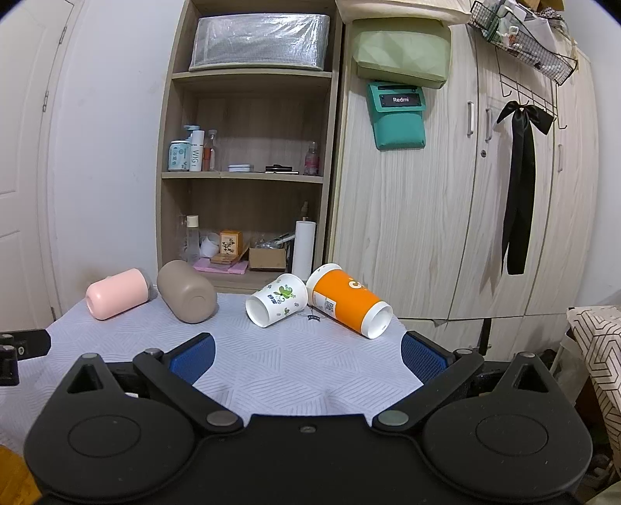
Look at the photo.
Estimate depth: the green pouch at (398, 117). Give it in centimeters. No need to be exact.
roughly 60 cm
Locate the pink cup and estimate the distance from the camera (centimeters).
(117, 294), 38 cm
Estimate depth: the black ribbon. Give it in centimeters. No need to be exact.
roughly 59 cm
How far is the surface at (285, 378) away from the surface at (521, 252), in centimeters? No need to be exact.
roughly 70 cm
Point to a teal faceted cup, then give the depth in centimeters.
I don't see any teal faceted cup in this image.
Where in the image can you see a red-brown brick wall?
The camera can't see the red-brown brick wall from here.
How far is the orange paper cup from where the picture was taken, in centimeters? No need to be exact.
roughly 44 cm
